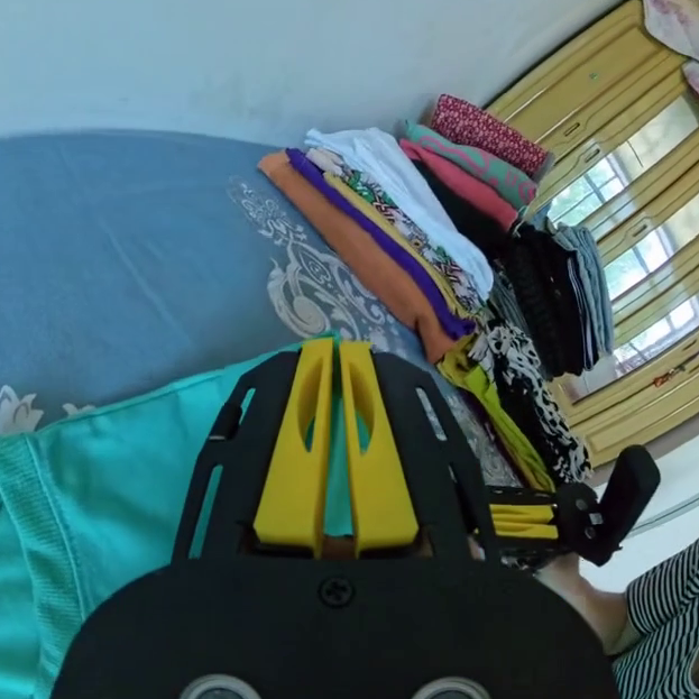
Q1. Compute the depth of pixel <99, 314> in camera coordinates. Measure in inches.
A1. 9.0 in

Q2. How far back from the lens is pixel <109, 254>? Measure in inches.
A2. 10.2 in

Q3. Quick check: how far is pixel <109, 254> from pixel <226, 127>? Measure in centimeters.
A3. 42.5 cm

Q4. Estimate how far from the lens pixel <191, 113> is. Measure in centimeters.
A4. 42.5 cm

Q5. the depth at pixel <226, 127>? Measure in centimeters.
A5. 50.9 cm

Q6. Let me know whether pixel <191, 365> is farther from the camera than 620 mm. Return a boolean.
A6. false

